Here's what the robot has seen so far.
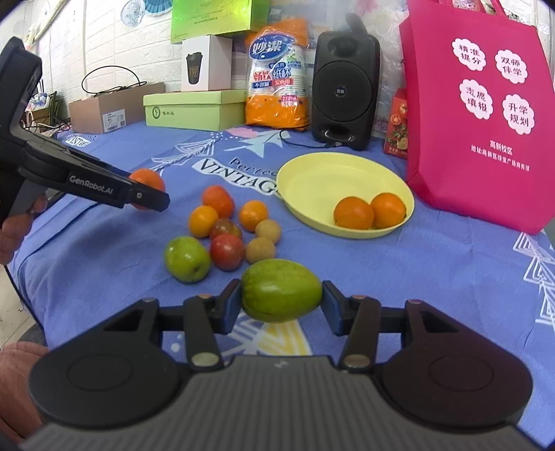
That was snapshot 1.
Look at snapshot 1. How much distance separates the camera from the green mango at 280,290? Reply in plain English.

Depth: 11.8 centimeters.

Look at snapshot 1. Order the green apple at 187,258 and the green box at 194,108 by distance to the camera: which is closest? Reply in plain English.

It's the green apple.

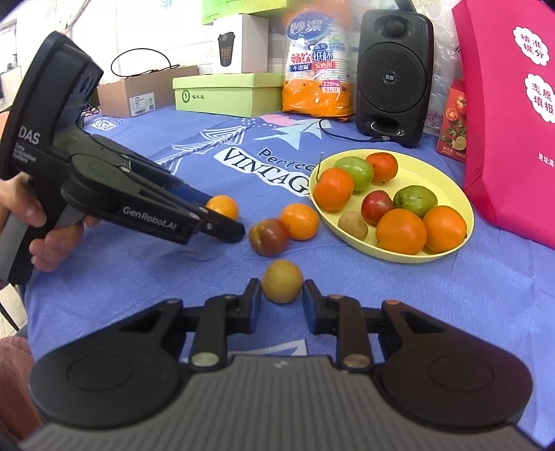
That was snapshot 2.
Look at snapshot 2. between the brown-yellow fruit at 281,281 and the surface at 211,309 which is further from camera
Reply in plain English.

The brown-yellow fruit at 281,281 is more distant.

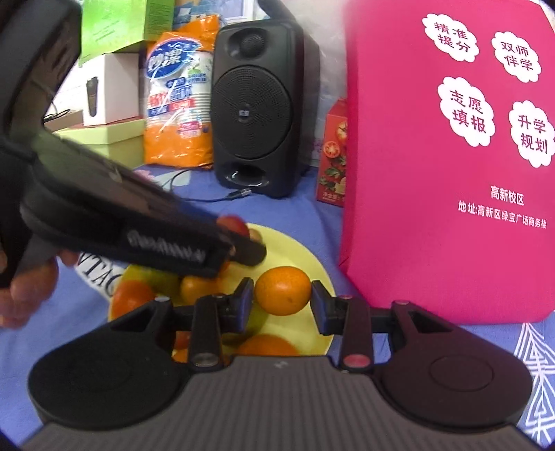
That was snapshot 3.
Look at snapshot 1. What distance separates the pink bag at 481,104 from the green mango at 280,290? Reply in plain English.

Close to 41.9 centimeters.

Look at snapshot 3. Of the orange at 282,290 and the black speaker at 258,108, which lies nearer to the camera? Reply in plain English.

Closer: the orange

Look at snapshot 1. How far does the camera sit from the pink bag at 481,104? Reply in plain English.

It's 28.1 centimeters away.

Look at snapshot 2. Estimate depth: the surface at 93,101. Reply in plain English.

Around 114.5 centimeters.

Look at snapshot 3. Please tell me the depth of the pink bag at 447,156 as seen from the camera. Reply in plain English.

I'd estimate 17.1 centimeters.

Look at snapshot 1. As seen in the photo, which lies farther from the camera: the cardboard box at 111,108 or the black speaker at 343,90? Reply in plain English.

The cardboard box is the farther one.

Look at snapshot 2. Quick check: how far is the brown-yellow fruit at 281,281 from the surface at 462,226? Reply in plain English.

Estimated: 16.3 centimeters.

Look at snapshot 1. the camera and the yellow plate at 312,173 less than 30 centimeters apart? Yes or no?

No

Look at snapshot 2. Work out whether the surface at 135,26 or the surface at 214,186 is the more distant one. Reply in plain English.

That's the surface at 135,26.

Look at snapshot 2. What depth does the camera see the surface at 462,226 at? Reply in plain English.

17.9 centimeters, roughly.

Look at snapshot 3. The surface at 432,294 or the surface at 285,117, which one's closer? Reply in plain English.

The surface at 432,294 is nearer the lens.

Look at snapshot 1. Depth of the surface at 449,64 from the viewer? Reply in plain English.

The depth is 29.2 centimeters.

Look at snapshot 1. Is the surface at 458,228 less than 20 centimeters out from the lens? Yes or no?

No

